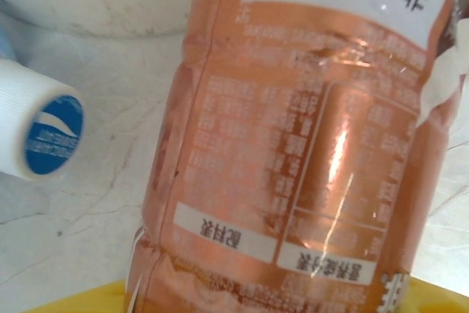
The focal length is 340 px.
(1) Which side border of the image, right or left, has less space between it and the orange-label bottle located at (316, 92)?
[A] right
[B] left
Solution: [A]
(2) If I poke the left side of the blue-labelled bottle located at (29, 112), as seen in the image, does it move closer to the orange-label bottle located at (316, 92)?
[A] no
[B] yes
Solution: [B]
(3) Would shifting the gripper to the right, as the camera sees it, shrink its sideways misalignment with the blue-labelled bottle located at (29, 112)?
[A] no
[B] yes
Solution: [A]
